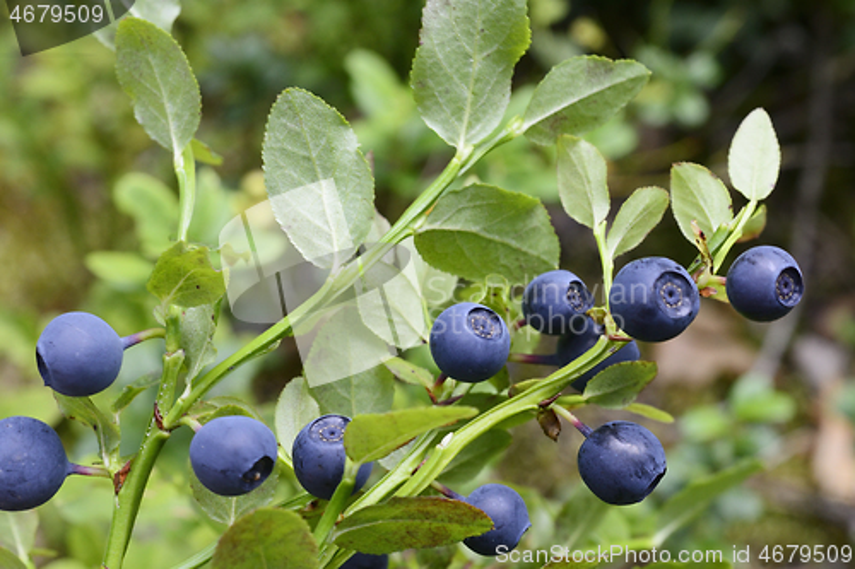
Straight-line distance, the green stem located at column 342, row 275 to the blueberry located at column 621, row 462?
(a) 1 inch (b) 2 inches (c) 5 inches (d) 10 inches

(a) 1 inch

I want to know how far the point at column 770, row 296 is from the camera.
(a) 1 inch (b) 2 inches (c) 3 inches

(c) 3 inches

The point at column 202, row 347 — depth?
(a) 8 inches (b) 3 inches (c) 12 inches (d) 5 inches

(b) 3 inches

Q: distance between the point at column 507, row 214 and the point at column 770, row 296? Roughly is fine.

1 inch.

In this picture, how far from the camera is the green stem located at column 342, row 275?
(a) 3 inches (b) 5 inches (c) 8 inches (d) 14 inches

(a) 3 inches

